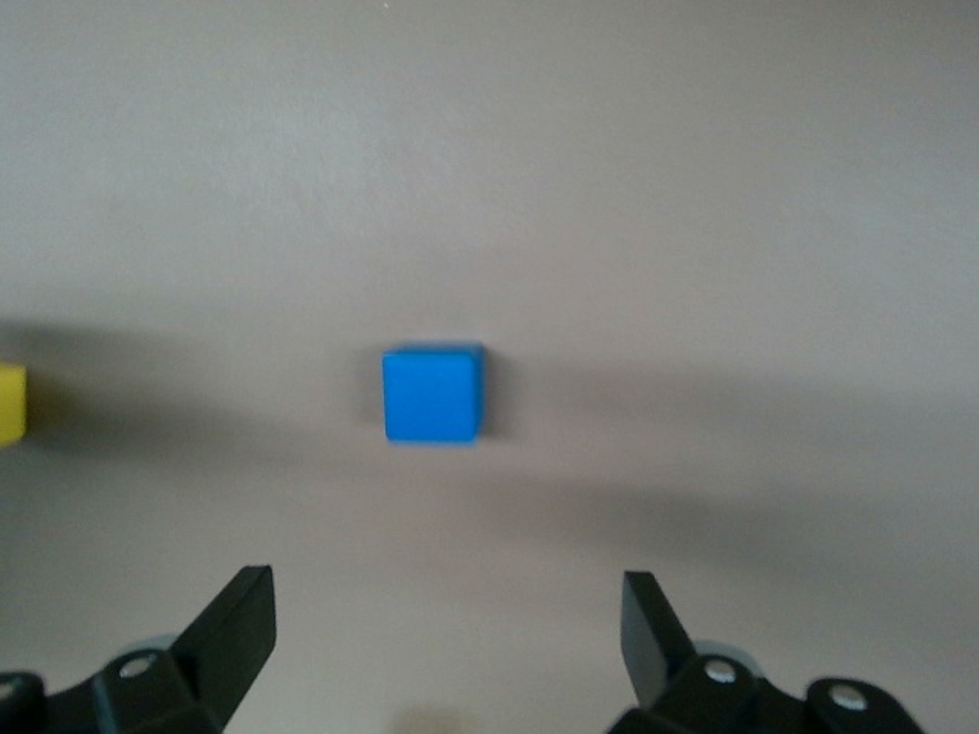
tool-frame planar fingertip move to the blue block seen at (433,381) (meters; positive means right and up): -0.020, 0.035
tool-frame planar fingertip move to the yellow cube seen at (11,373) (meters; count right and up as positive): -0.300, 0.031
